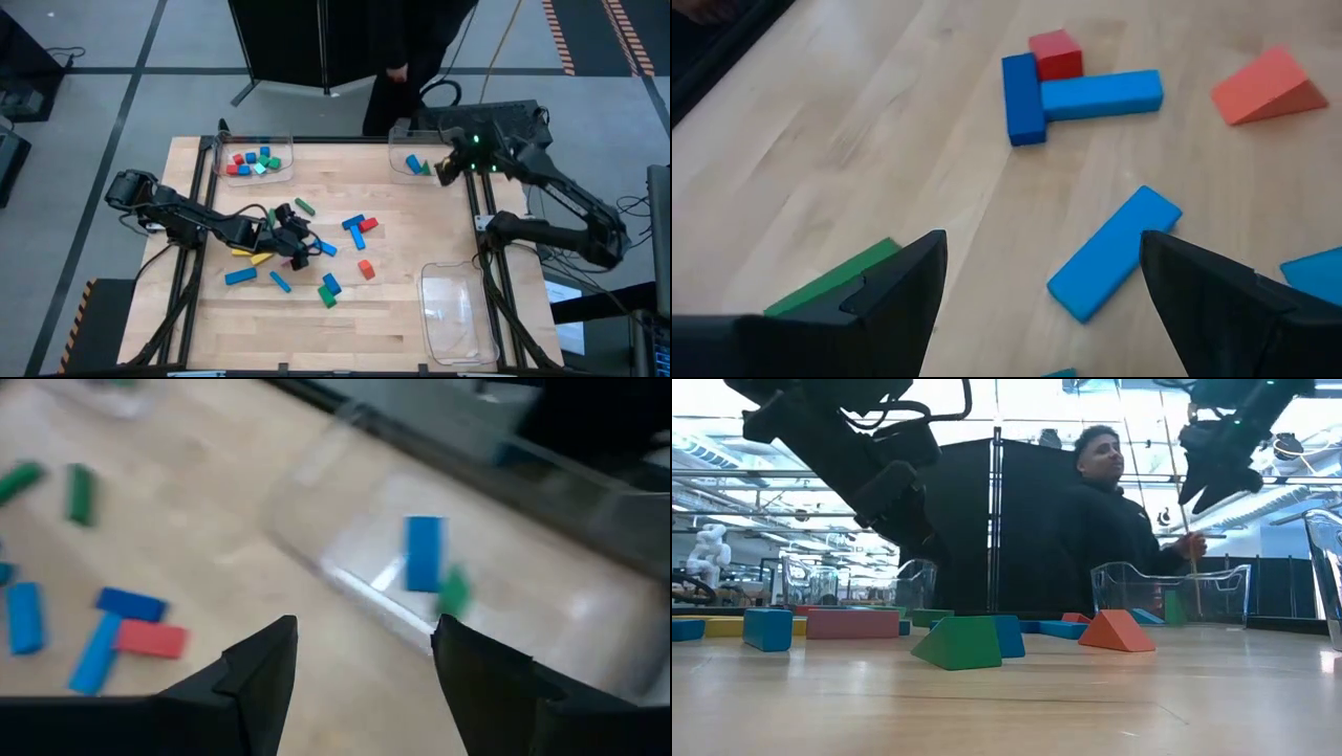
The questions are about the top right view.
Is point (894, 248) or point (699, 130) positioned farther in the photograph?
point (699, 130)

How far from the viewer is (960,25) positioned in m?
0.297

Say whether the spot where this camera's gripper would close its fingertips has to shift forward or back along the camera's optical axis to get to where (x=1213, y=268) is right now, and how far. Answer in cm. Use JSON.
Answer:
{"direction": "back", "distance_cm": 3.4}

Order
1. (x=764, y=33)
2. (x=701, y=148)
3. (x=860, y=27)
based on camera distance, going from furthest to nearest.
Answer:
(x=764, y=33) → (x=860, y=27) → (x=701, y=148)

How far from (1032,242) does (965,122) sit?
10.4 cm

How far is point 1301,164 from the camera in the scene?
0.188 metres

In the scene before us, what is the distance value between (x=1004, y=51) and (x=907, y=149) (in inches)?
4.40

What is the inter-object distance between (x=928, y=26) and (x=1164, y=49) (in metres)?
0.201

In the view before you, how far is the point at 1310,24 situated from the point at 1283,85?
0.301ft

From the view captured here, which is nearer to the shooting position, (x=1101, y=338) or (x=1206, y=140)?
(x=1101, y=338)

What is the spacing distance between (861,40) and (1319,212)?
362 mm

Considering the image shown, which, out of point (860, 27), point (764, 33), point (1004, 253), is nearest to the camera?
point (1004, 253)

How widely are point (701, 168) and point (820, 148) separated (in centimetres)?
10.2

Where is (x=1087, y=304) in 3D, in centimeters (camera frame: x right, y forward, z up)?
(3.7, 15.9, -5.3)

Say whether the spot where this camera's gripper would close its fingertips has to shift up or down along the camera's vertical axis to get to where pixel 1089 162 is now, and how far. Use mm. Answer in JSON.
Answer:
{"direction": "up", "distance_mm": 38}

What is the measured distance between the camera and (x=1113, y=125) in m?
0.221

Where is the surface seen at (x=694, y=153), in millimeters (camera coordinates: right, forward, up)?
(-258, 275, 31)

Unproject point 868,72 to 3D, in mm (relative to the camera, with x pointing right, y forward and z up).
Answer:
(-120, 288, 101)

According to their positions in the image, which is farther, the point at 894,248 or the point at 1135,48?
the point at 1135,48

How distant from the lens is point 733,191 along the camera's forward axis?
0.815 ft

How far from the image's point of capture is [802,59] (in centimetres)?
31.3

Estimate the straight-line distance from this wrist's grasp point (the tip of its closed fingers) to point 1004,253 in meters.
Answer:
0.085

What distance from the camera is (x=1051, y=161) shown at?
0.709 ft

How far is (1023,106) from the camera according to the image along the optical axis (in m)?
0.223

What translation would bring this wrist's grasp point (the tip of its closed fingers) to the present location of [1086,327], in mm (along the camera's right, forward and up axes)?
(28, 58, -48)

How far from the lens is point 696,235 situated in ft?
0.770

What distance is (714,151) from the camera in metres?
0.273
